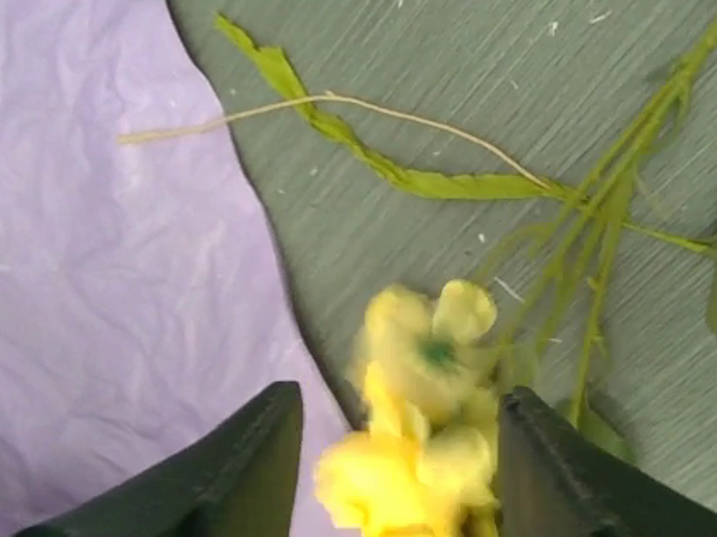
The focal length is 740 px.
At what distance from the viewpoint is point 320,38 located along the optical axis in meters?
0.348

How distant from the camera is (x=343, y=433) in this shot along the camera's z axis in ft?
1.123

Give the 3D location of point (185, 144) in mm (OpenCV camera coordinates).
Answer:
(-88, -64, 395)

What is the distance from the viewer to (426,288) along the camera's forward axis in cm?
32.3

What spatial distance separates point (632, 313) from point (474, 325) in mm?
62

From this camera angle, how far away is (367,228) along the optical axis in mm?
339

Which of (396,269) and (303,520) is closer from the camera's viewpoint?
(396,269)

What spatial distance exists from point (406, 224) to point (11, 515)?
337mm

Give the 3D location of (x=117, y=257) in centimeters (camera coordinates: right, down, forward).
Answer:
(-13.4, -0.6, 42.6)

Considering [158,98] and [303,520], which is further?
[158,98]

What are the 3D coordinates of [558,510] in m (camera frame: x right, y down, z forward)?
(0.026, 0.031, 0.091)

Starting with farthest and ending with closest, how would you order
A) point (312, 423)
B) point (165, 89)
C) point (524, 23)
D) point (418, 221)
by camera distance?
1. point (165, 89)
2. point (312, 423)
3. point (418, 221)
4. point (524, 23)

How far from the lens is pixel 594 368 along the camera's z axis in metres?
0.284

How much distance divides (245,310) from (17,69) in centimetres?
22.2

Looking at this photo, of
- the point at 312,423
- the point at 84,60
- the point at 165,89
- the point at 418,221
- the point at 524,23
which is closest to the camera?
the point at 524,23

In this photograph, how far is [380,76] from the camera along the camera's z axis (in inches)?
13.05

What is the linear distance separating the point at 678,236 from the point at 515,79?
0.294ft

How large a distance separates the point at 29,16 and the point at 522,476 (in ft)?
1.448

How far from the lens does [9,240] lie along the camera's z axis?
18.90 inches

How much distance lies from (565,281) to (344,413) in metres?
0.124

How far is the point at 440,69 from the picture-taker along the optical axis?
0.315 meters

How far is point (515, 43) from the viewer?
0.973 feet

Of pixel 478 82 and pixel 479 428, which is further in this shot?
pixel 478 82
